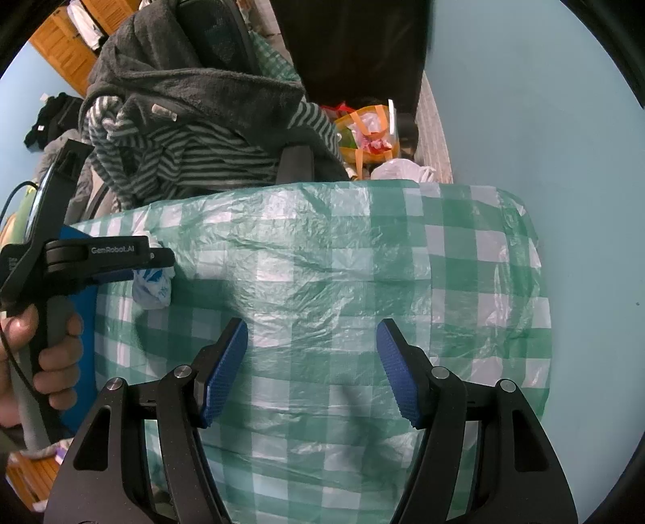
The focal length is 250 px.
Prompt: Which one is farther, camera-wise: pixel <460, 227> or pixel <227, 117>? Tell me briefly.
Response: Pixel <227, 117> lies farther out.

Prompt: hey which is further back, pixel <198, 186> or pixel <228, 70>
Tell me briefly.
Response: Pixel <198, 186> sits farther back.

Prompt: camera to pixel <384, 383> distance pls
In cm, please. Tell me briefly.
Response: The depth is 18.0 centimeters.

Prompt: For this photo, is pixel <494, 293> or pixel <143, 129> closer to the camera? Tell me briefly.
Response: Pixel <494, 293> is nearer.

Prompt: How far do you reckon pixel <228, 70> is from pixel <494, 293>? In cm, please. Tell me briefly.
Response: I'd say 44.6 centimeters.

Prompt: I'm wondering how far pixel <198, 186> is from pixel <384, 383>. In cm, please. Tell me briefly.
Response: About 49.3 centimeters.

